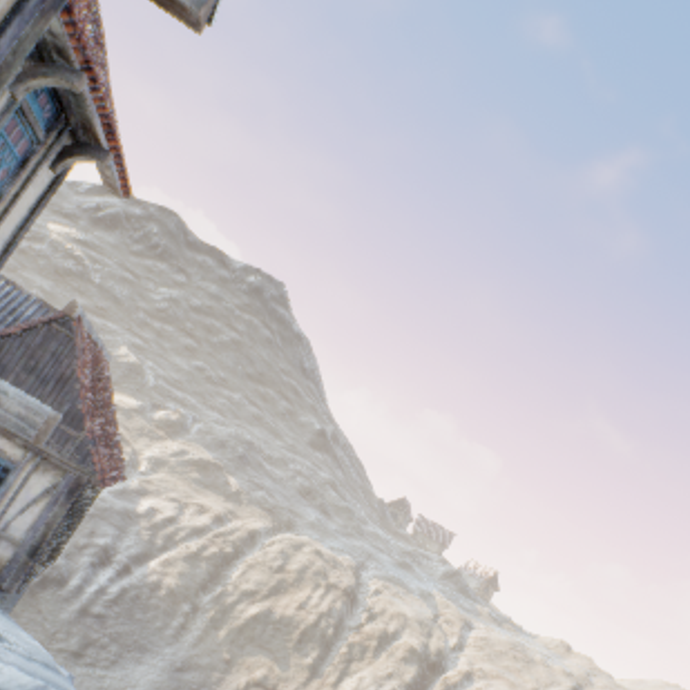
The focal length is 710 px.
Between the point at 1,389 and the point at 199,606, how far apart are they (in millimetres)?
44551

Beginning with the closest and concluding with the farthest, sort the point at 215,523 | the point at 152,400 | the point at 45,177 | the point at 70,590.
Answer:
the point at 45,177, the point at 70,590, the point at 215,523, the point at 152,400

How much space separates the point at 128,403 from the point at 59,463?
54.8 m

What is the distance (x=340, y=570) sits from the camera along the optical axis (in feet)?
186

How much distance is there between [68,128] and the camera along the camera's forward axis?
8.70m

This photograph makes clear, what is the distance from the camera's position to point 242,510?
201 ft

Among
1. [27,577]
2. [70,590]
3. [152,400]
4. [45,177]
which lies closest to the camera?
[45,177]

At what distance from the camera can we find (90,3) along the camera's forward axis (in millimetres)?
9416

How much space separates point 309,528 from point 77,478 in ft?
176

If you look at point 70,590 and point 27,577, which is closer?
point 27,577

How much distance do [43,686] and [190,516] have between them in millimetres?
44839

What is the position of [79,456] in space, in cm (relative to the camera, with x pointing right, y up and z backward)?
(-582, -260, -1581)

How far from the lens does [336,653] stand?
4585 cm

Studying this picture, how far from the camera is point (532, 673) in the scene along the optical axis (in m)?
54.8

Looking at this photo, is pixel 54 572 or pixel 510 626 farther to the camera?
pixel 510 626

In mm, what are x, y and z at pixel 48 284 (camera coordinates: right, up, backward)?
(-32730, 5677, -83137)

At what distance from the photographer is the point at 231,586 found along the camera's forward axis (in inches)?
1861

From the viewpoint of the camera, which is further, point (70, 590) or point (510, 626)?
point (510, 626)

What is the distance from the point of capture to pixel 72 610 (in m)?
37.4

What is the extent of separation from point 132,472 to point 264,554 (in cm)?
1256

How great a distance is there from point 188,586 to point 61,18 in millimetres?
42820

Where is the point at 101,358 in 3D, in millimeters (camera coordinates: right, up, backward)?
(-6700, -589, -20348)

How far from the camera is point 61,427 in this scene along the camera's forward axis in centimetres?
1582
